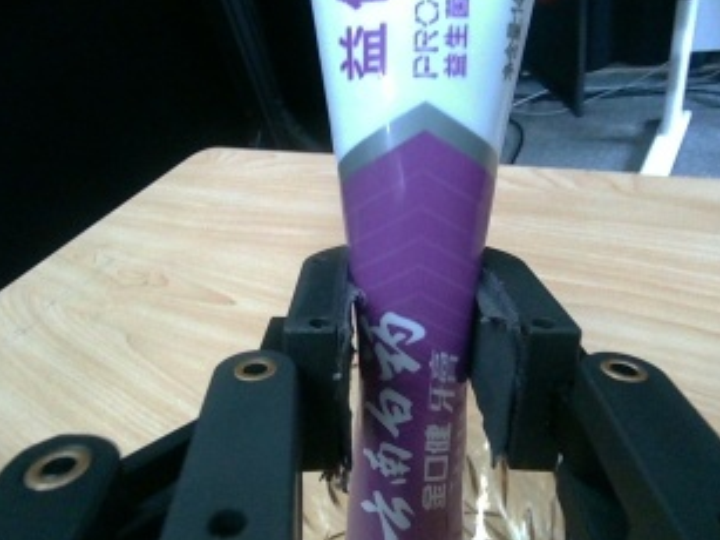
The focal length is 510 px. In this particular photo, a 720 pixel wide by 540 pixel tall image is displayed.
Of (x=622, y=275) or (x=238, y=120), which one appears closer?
(x=622, y=275)

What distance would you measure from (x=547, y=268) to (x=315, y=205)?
7.79 inches

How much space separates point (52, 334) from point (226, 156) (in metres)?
0.266

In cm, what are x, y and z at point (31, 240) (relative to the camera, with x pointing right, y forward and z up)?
(-60.7, 93.4, 5.4)

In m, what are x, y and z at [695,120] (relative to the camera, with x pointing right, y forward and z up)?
(1.007, 1.520, 0.447)

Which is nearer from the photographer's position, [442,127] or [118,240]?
[442,127]

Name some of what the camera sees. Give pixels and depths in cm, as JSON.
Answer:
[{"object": "upright purple-and-white tube", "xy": [420, 221], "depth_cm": 8.1}]

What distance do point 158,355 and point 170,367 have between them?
0.017 m

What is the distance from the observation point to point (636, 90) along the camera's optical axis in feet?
5.823

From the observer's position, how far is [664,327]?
9.66 inches

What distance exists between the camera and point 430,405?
0.288 feet

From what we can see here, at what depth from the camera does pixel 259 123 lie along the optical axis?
1.491 metres

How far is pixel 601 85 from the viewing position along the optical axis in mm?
1864

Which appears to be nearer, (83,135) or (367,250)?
(367,250)

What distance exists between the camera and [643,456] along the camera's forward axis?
0.177 feet

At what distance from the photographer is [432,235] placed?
82 mm

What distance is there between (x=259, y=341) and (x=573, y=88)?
58.79 inches

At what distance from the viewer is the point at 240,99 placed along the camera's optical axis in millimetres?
1417
